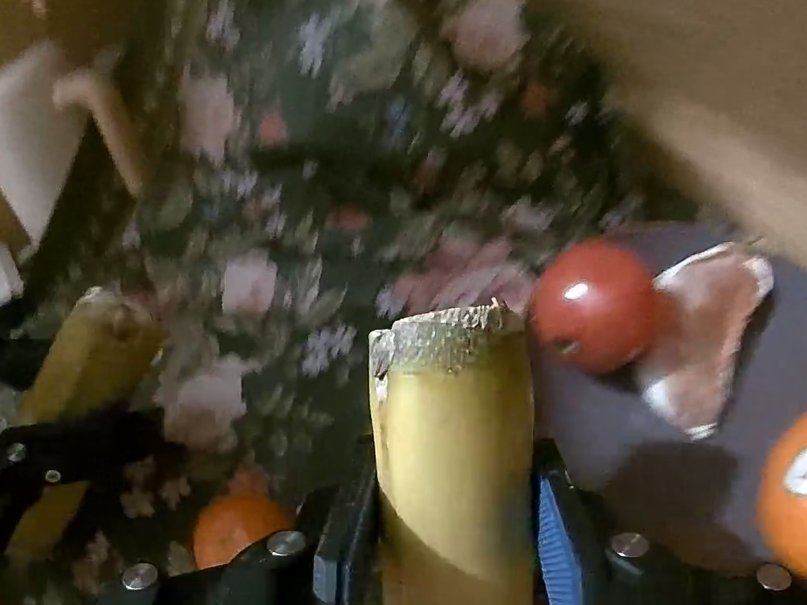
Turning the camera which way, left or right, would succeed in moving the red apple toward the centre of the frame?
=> Right.
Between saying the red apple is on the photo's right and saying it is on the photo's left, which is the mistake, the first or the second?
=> The second.
